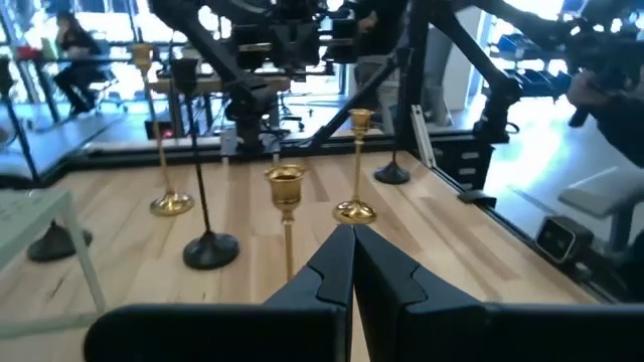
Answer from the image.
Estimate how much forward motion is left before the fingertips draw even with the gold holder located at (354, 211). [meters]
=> 0.373 meters
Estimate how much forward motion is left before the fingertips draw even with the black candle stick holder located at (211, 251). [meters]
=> 0.263 meters
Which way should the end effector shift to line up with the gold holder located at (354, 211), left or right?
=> Right
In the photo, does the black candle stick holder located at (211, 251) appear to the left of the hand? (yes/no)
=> Yes
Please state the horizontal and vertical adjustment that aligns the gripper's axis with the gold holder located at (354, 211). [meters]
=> Right: 0.037 meters; down: 0.161 meters
